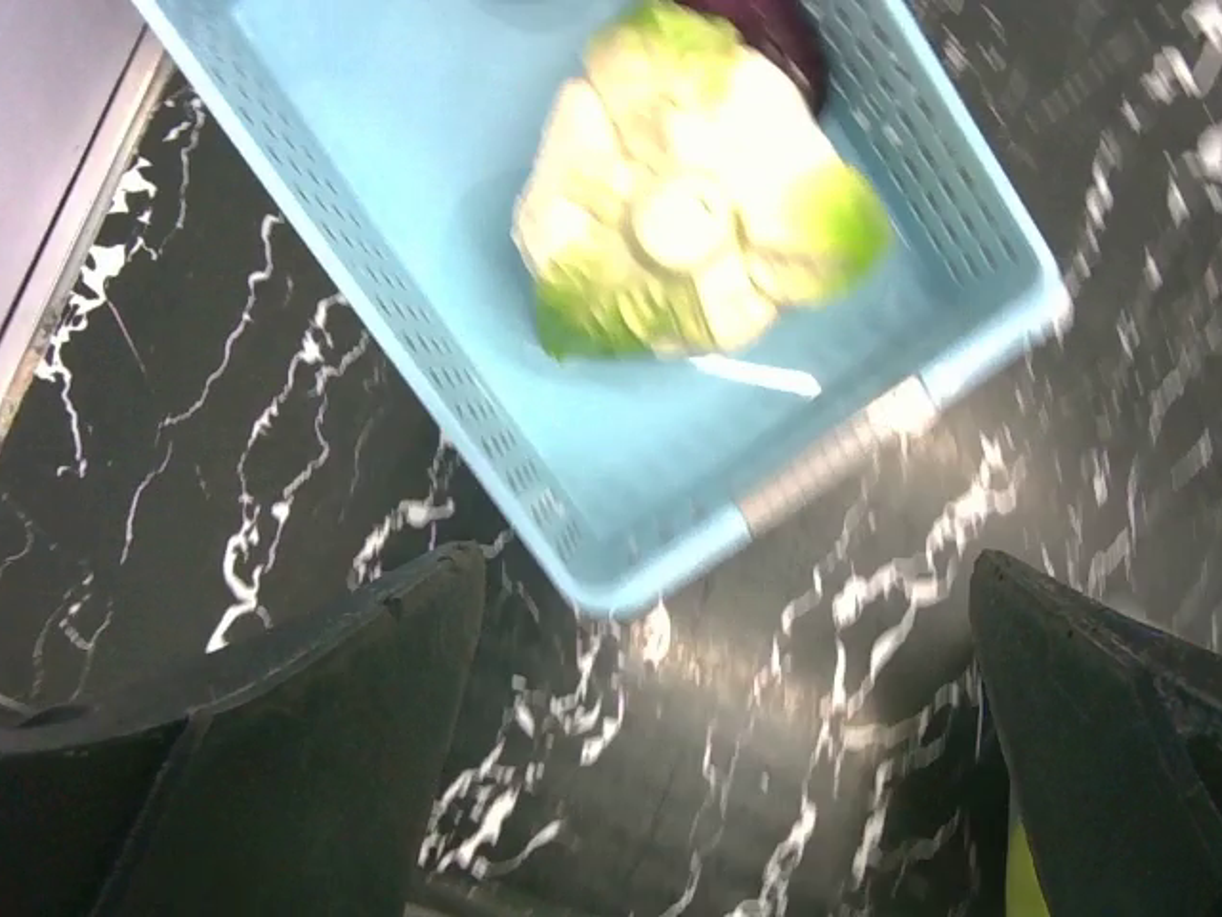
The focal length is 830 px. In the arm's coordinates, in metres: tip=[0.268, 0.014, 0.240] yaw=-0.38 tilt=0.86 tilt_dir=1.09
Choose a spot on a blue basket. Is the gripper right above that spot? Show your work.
Blue basket: pixel (640, 459)
Spot straight below the gripper: (673, 493)
Gap right in the picture ≈ -0.014 m
Gap up in the picture ≈ 0.015 m
Picture right, in the arm's axes = (cos(yaw), sin(yaw)) = (cos(-0.38), sin(-0.38)) = (0.929, -0.371)
Picture up, in the arm's axes = (-sin(yaw), cos(yaw)) = (0.371, 0.929)
Move = gap right × picture right + gap up × picture up = -0.014 × (0.929, -0.371) + 0.015 × (0.371, 0.929) = (-0.007, 0.019) m
Goal = tip + move = (0.268, 0.014) + (-0.007, 0.019) = (0.261, 0.033) m
Length of the move = √((-0.007)² + 0.019²) = 0.02025 m
Lined up (within 0.02 m)? 0.02025 ≥ 0.02, so no
